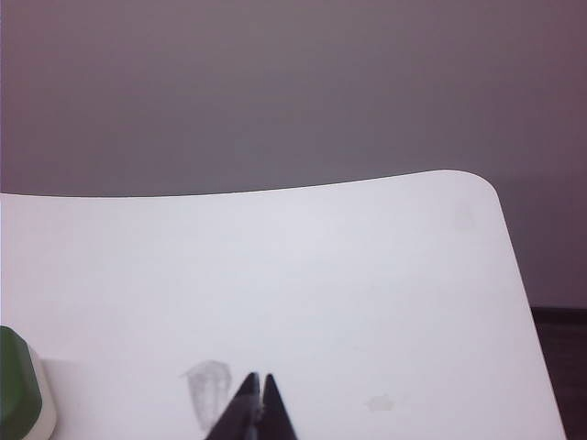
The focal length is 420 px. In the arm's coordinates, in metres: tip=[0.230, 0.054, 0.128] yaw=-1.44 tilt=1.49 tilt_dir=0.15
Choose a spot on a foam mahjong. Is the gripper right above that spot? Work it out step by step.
Foam mahjong: pixel (18, 386)
Where the gripper would land: below the picture
Error right in the picture ≈ -0.211 m
Error up in the picture ≈ 0.101 m
Picture right, in the arm's axes = (cos(yaw), sin(yaw)) = (cos(-1.44), sin(-1.44)) = (0.130, -0.991)
Picture up, in the arm's axes = (-sin(yaw), cos(yaw)) = (0.991, 0.130)
Move = error right × picture right + error up × picture up = -0.211 × (0.130, -0.991) + 0.101 × (0.991, 0.130) = (0.073, 0.222) m
New position = tip + move = (0.230, 0.054) + (0.073, 0.222) = (0.303, 0.276) m
Distance to move = √(0.073² + 0.222²) = 0.234 m
Lined up (within 0.02 m)? 0.234 ≥ 0.02, so no
